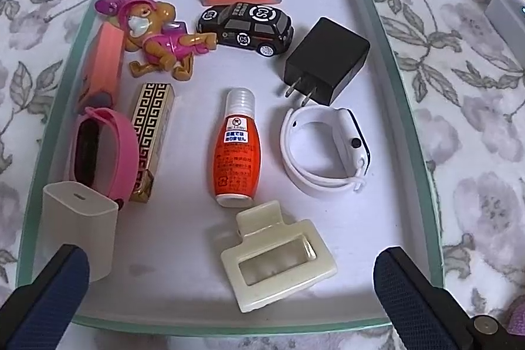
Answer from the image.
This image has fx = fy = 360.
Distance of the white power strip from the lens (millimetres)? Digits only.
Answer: 255
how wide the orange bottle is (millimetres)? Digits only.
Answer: 26
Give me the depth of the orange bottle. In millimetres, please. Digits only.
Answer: 202
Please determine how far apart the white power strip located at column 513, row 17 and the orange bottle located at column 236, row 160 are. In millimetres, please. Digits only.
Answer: 309
